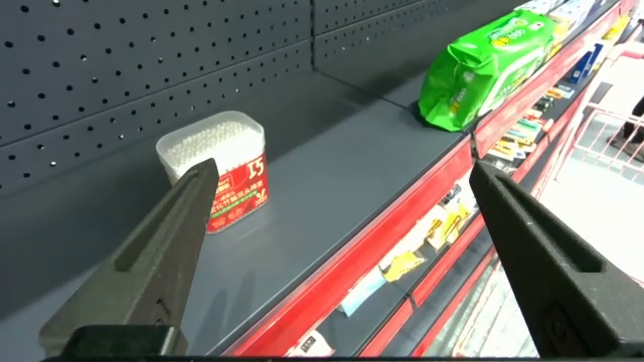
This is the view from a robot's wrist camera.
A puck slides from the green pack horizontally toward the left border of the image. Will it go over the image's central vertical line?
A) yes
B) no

A) yes

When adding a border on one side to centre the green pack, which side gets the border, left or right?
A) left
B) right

B) right

